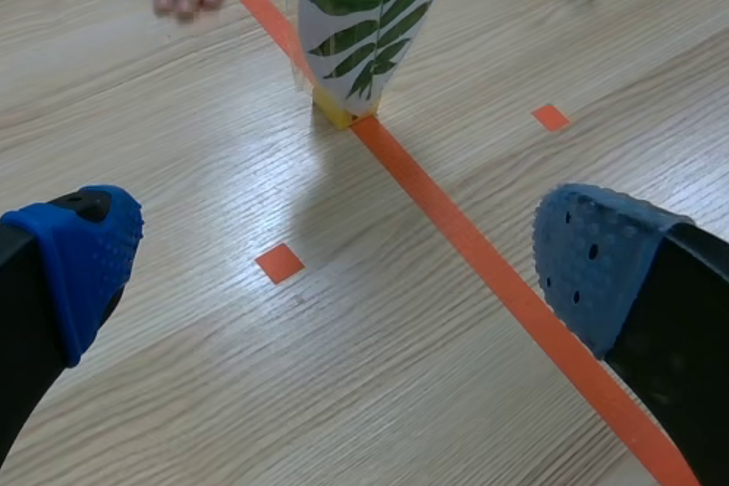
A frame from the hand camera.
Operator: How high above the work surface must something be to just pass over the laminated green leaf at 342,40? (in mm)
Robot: 97 millimeters.
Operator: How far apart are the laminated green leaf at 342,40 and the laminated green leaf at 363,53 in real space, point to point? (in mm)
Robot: 18 millimeters.
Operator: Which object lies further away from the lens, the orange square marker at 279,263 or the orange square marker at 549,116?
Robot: The orange square marker at 549,116.
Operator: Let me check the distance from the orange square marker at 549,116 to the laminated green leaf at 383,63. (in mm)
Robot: 142 millimeters.
